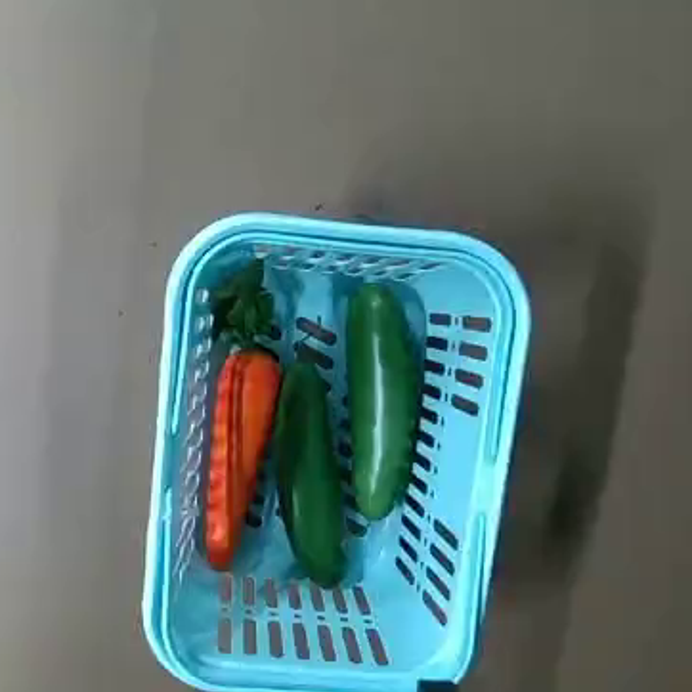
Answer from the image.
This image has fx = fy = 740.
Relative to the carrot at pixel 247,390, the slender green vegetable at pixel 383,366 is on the right in the image.
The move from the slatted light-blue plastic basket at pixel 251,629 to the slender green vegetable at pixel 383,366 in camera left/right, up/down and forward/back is 9.3 centimeters right, 17.6 centimeters up and 3.2 centimeters forward.
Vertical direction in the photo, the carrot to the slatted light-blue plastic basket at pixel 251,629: down.
